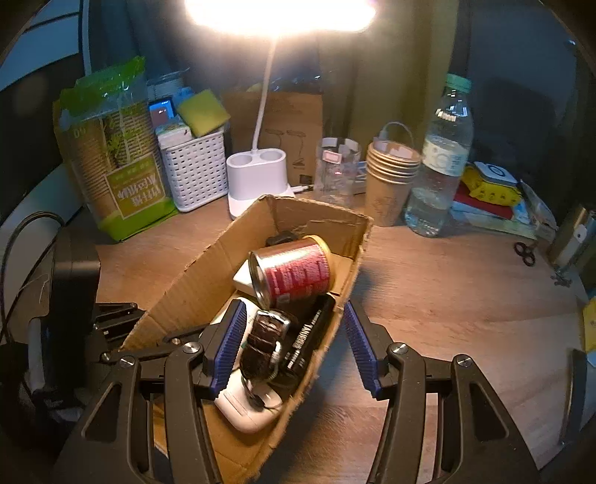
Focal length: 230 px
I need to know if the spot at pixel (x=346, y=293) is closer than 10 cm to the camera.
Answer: No.
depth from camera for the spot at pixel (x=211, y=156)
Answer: 31 cm.
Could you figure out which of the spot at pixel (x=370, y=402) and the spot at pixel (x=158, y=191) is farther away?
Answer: The spot at pixel (x=158, y=191).
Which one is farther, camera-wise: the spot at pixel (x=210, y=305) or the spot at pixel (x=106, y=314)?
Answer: The spot at pixel (x=210, y=305).
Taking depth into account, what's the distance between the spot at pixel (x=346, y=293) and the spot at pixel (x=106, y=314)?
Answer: 21 cm.
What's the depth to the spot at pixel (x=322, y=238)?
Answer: 27 cm.
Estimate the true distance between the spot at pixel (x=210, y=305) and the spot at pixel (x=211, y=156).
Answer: 22 cm.
